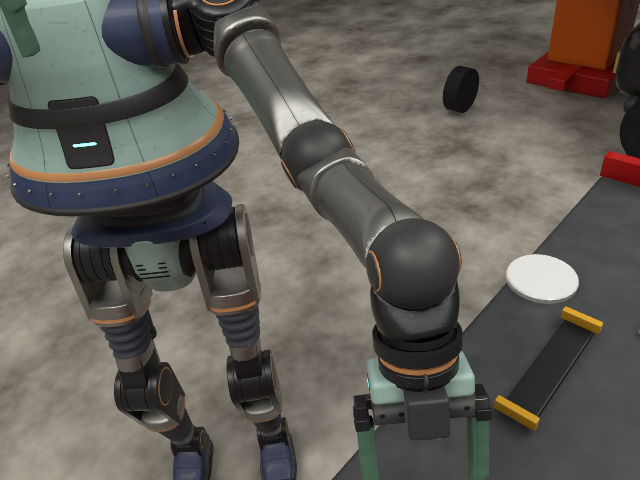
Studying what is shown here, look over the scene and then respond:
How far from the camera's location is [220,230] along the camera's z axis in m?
1.075

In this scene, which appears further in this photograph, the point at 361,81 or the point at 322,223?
the point at 361,81

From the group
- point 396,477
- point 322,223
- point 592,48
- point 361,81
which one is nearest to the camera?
point 396,477

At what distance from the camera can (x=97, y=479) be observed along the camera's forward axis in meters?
1.625

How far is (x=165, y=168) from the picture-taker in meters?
0.847

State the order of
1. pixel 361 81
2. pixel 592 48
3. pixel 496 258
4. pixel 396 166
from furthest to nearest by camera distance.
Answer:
pixel 361 81, pixel 592 48, pixel 396 166, pixel 496 258

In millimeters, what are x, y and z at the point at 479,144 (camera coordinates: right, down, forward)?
(868, -519, 2973)

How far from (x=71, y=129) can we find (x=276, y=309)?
140.2 centimetres

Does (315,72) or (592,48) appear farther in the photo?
(315,72)

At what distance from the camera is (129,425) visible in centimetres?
176.4

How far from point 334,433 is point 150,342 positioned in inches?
27.34

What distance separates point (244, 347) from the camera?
119.2 cm

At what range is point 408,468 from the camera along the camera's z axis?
59.6 cm

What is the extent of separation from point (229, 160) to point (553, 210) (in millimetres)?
1933

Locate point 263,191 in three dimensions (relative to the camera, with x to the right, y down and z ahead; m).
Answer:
(-0.290, -0.249, 2.805)

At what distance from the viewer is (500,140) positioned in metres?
2.986

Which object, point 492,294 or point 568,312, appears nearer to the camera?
point 568,312

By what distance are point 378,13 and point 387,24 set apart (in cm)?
35.6

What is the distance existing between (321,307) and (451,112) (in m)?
1.773

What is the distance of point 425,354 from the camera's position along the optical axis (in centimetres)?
39.7

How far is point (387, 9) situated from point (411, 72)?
1.595 meters

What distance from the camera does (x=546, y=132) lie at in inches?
118.37

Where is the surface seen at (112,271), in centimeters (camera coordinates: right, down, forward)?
(-41.5, 6.3, 109.2)
